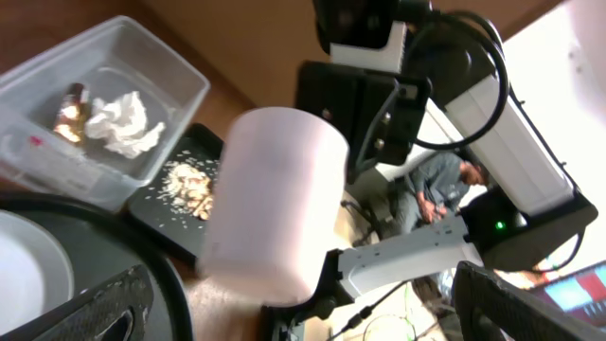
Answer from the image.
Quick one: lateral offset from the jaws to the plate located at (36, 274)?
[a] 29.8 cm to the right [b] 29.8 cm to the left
b
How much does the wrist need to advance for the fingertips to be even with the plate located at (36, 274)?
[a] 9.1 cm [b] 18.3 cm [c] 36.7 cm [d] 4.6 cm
b
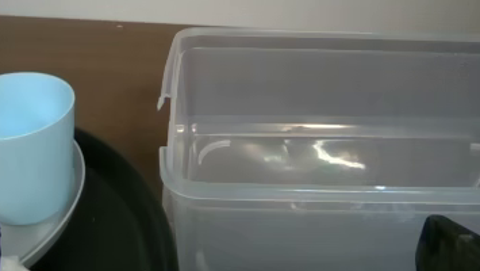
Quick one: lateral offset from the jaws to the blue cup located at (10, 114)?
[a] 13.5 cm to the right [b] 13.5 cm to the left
b
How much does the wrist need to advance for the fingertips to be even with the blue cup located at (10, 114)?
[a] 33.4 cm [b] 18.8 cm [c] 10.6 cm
b
